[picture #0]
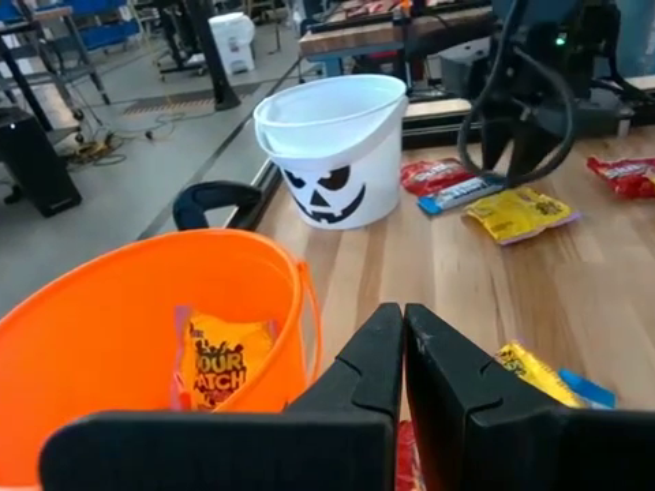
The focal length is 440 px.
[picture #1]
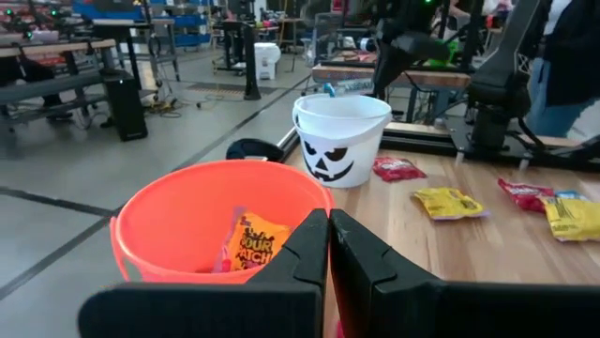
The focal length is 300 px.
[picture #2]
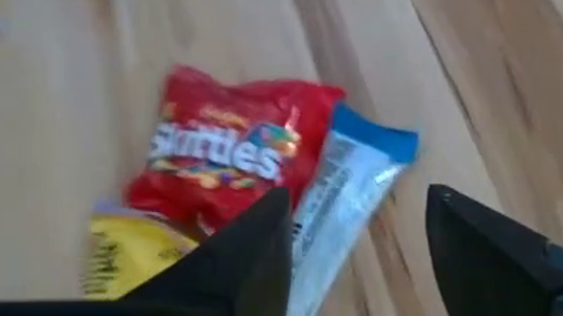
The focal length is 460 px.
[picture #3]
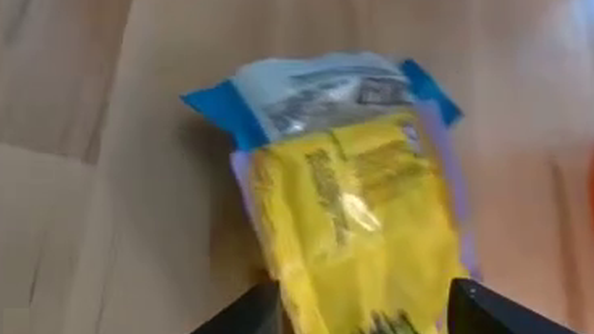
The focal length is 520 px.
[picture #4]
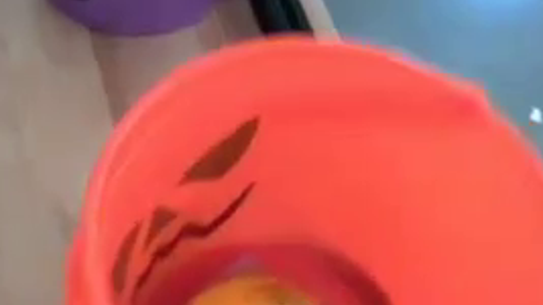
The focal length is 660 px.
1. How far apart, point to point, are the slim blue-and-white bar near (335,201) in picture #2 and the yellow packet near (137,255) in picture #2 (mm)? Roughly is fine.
~71 mm
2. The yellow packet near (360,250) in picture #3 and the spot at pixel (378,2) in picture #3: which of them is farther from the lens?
the spot at pixel (378,2) in picture #3
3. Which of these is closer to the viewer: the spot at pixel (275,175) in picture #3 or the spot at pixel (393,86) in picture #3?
the spot at pixel (275,175) in picture #3
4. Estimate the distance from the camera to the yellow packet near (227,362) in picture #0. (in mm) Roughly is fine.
~252 mm
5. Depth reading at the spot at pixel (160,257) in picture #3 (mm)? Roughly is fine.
~133 mm
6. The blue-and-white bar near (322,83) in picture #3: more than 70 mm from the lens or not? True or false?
true
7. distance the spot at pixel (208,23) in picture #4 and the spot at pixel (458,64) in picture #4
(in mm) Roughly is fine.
~1419 mm
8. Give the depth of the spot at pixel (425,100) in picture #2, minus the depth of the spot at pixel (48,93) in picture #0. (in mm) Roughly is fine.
-4288 mm
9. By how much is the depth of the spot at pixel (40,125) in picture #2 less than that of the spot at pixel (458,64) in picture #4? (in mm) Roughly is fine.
1468 mm
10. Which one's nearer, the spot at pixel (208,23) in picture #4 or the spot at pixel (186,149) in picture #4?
the spot at pixel (186,149) in picture #4
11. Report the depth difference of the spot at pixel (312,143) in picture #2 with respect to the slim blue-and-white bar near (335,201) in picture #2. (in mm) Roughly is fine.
~25 mm
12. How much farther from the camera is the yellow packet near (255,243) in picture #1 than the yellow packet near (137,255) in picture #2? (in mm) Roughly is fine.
108 mm
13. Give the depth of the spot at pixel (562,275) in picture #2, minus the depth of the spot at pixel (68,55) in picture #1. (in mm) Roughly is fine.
-3059 mm
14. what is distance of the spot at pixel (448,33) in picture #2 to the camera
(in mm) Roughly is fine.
~162 mm
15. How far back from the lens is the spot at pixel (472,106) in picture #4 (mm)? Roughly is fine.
~226 mm
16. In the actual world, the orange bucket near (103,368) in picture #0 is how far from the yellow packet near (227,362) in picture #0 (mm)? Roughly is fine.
~67 mm
